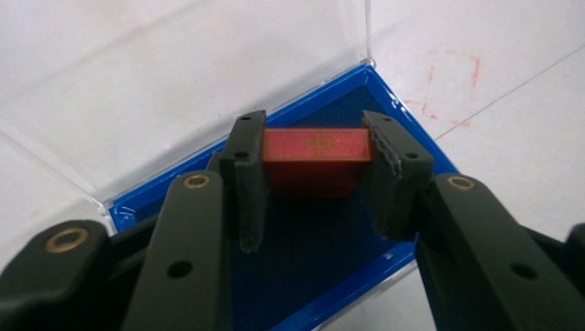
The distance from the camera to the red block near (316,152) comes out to 0.095 m.
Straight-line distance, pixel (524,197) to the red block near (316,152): 0.108 m.
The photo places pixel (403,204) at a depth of 0.082 m.
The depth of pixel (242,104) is 0.156 m.
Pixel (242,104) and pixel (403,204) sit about 0.102 m from each other.
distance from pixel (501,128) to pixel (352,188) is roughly 0.088 m
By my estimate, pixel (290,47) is 0.167 m from the camera.
